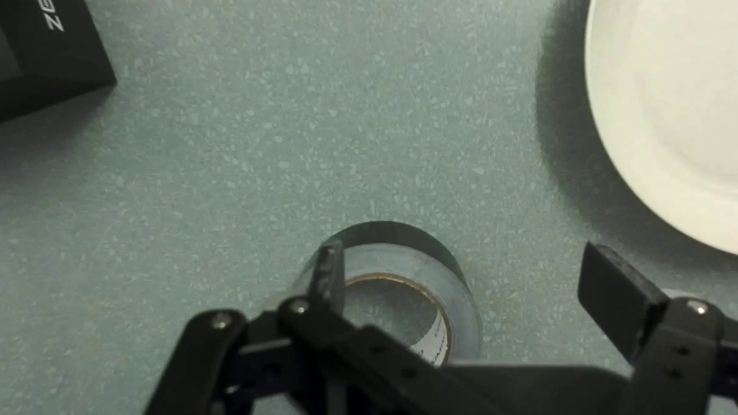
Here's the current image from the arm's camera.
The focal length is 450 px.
Query: Distance of the point at [722, 180] from the lens (inches)?
Result: ~10.8 inches
Query: How far away from the viewer does the point at [62, 9] sit (inches)?
Result: ~10.1 inches
Query: What's the distance from my viewpoint to the point at [475, 170] (inches)?
Result: ~11.4 inches
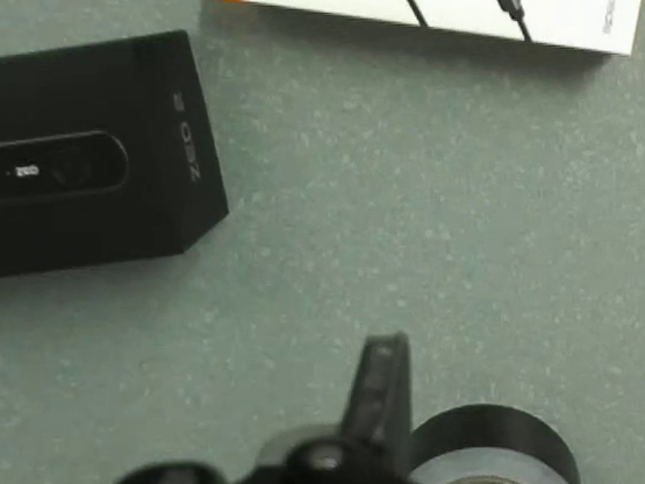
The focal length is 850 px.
Query: Distance of the point at [295, 247] from the lens (inches)?
Result: ~19.3 inches
Query: How far away from the viewer does the point at [307, 164] sit (inches)?
Result: ~18.8 inches
Query: What's the distance from my viewpoint to the point at [444, 277] (inches)?
Result: ~18.9 inches
